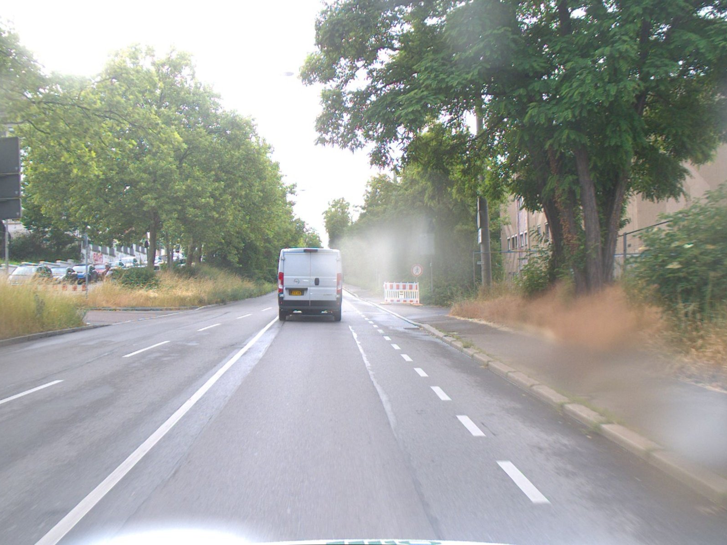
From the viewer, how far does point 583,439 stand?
6860mm

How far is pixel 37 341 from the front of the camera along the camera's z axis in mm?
17361

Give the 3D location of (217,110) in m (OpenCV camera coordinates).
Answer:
(-8.37, -8.85, 41.88)

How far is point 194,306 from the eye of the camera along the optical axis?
34.4 meters

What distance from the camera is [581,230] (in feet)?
54.9

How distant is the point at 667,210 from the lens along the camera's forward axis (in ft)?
34.4

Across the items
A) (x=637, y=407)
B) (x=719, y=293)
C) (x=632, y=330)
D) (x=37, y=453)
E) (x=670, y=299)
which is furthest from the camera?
(x=632, y=330)

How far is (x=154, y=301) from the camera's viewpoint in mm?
32807

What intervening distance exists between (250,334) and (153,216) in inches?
1049

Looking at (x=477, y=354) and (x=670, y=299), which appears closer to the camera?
(x=670, y=299)

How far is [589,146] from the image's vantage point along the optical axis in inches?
645

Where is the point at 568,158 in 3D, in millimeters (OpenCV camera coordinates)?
(4614, -2462, 16662)

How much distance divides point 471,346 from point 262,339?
5.07 m

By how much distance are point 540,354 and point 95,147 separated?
11576 mm

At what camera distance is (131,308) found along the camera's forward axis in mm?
31665

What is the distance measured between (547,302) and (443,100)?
17.9 feet

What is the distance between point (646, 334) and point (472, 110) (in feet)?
35.7

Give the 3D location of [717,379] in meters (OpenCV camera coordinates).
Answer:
(4.28, 1.24, 8.99)

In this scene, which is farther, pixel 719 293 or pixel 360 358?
pixel 360 358

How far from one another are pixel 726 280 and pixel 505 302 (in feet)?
42.9

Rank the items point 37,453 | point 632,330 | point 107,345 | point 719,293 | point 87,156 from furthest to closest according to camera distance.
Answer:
point 87,156, point 107,345, point 632,330, point 719,293, point 37,453

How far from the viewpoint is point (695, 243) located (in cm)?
989
